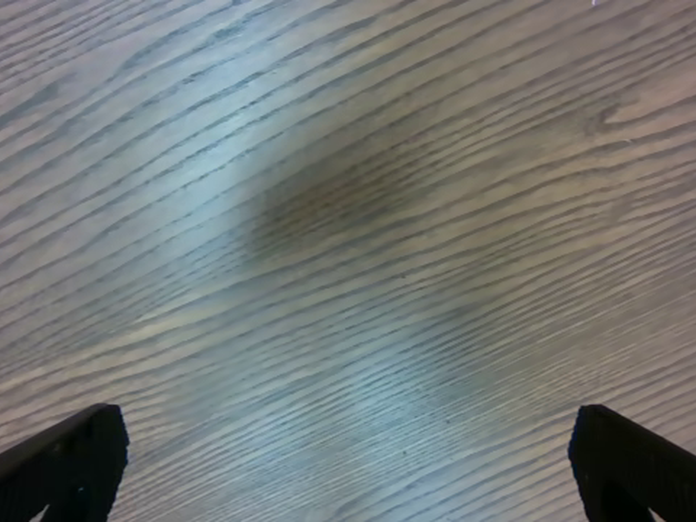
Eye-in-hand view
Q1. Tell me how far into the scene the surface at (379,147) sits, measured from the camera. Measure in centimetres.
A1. about 23.5 cm

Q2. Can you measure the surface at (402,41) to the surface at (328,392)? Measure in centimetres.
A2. about 19.1 cm

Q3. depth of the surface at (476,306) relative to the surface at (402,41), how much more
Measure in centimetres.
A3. about 4.5 cm

